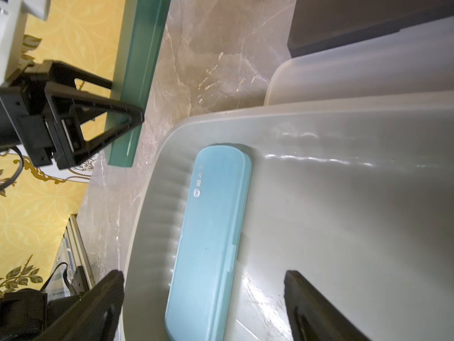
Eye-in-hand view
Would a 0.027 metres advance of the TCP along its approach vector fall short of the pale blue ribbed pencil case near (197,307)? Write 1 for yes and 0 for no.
1
